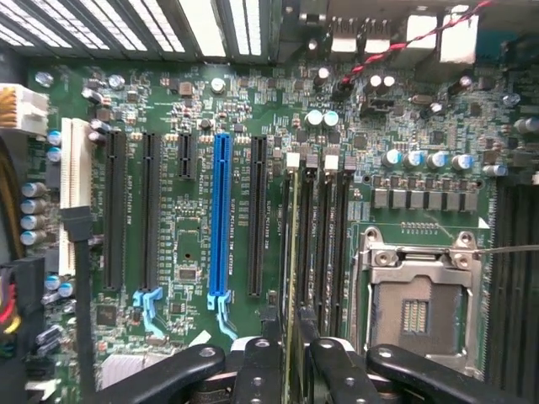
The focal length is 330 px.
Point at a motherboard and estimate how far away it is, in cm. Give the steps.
Pixel: (246, 189)
Edge pixels: (25, 231), (493, 231)
Apparent span = 493 - 25 = 468 px
Real span ≈ 27.2 cm
Depth = focal length · real span / apparent span = 330 · 27.2 / 468 = 19.2 cm
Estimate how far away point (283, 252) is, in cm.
19.4
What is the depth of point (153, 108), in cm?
19.2
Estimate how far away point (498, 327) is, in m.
0.196
